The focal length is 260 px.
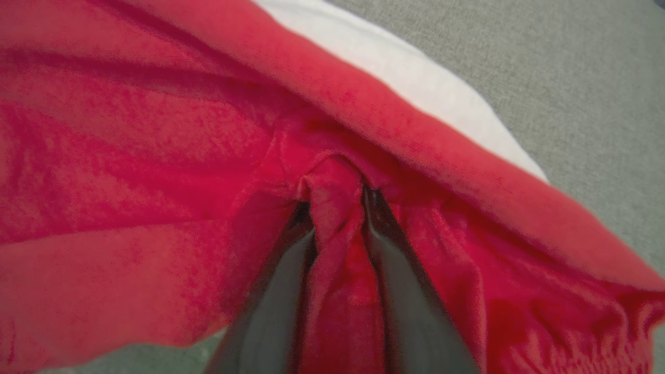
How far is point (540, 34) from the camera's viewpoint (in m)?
0.130

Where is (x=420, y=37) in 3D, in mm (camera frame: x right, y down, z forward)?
(44, -69, 123)

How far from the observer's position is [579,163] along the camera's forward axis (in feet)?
0.386

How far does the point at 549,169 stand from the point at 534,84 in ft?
0.142

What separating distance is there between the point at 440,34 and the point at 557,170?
0.282 ft

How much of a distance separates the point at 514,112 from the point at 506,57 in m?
0.030

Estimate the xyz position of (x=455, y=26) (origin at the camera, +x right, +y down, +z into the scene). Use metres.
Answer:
(0.063, -0.077, 0.126)

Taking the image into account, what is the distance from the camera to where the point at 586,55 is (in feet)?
0.430

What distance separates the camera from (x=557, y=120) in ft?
0.396

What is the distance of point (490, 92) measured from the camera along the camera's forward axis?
0.394ft

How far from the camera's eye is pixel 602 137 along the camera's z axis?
0.122m

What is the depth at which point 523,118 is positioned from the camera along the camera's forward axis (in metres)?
0.119

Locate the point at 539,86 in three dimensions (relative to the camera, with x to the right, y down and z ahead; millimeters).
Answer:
(104, -46, 123)

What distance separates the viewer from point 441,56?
0.400 ft

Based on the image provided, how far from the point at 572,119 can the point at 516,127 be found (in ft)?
0.108

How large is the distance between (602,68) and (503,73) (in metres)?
0.064

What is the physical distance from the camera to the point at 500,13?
0.429 ft
